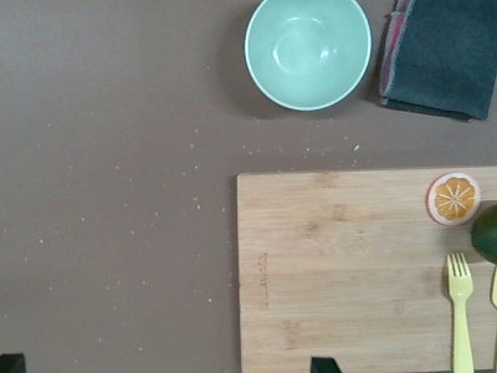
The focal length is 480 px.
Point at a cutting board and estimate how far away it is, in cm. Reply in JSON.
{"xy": [349, 266], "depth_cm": 53.3}
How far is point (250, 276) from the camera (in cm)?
53.7
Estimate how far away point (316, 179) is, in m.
0.517
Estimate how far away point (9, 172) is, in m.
0.537
